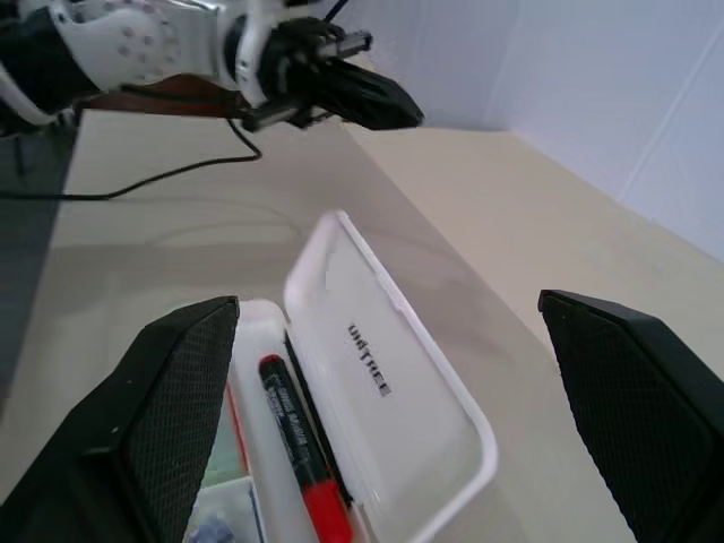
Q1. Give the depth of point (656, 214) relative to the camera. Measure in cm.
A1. Point (656, 214) sits about 66.8 cm away.

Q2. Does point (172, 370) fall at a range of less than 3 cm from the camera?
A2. No.

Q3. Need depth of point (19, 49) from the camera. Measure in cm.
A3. Looks like 27.2 cm.

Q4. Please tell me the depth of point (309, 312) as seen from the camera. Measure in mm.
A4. Point (309, 312) sits about 318 mm away.

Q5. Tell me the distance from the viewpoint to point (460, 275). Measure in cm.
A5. Depth: 45.3 cm.

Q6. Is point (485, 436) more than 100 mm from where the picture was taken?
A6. Yes.

